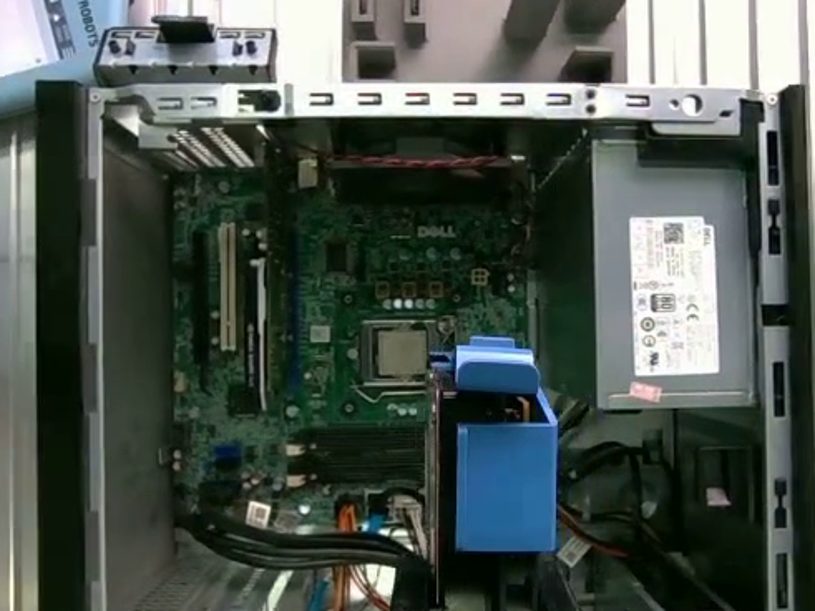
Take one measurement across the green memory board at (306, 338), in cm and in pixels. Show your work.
Real size ≈ 24.0 cm
Edges: (175, 338), (527, 338)
Apparent size = 527 - 175 = 352 px
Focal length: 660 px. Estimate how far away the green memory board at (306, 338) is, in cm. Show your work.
Distance from the camera = focal length · real size / apparent size = 660 · 24.0 / 352 = 45.0 cm
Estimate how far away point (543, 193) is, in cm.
44.1
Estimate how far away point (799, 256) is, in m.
0.310
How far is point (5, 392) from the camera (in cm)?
45.6
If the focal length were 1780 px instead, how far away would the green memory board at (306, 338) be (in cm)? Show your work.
Distance from the camera = focal length · real size / apparent size = 1780 · 24.0 / 352 = 121.4 cm
